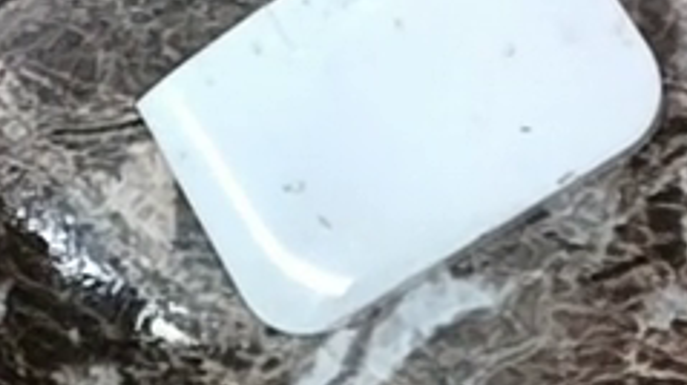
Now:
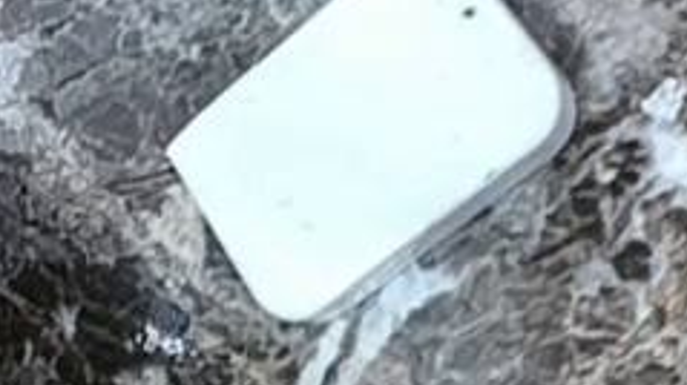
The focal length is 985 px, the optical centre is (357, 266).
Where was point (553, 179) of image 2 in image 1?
[627, 183]
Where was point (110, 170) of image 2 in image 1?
[57, 116]
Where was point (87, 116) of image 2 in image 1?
[31, 46]
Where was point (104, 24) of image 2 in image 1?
out of view
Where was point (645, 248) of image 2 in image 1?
out of view
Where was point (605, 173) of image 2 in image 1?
out of view
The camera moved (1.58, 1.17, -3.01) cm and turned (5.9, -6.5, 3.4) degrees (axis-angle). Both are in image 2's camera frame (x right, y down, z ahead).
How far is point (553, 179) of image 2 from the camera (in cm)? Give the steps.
Same point in image 1: (627, 183)
Lens distortion: small
Without the rotation = (627, 183) rotated by (-5.9, 6.5, -3.4) degrees = (747, 264)
Shift in x = 747 - 553 = 194 px
Pixels from centre = 747 - 357 = 390 px
Depth = (focal length · move right - pixels from centre · move ahead) / shift = (985 · 1.58 - 390 · (-3.01)) / 194 = (1556.3 - (-1173.9)) / 194 = 2730.2 / 194 = 14.1 cm
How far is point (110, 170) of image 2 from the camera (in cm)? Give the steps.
Same point in image 1: (57, 116)
Lens distortion: too large to triangulate
Estimated depth ≈ 16.7 cm
